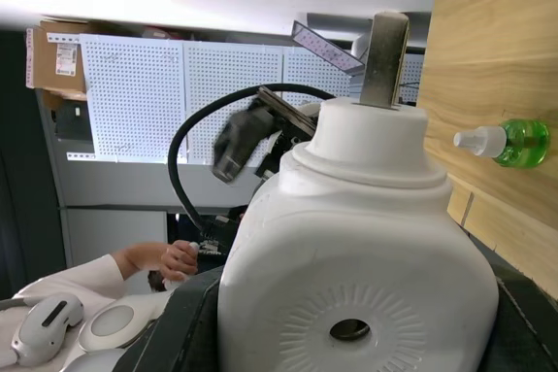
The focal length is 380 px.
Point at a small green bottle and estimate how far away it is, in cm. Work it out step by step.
Pixel: (518, 143)
Opposite edges: (454, 143), (548, 143)
Size in the image = 548 - 454 = 94 px
True size ≈ 8.4 cm
Distance from the camera = focal length × true size / size in the image = 380 × 8.4 / 94 = 34.0 cm
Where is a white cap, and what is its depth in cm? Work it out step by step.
Pixel: (486, 141)
Opposite edges: (479, 127), (479, 155)
Size in the image = 155 - 127 = 28 px
True size ≈ 2.6 cm
Distance from the camera = focal length × true size / size in the image = 380 × 2.6 / 28 = 35.3 cm
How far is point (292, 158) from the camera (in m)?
0.08
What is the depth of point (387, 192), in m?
0.07
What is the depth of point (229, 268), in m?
0.07
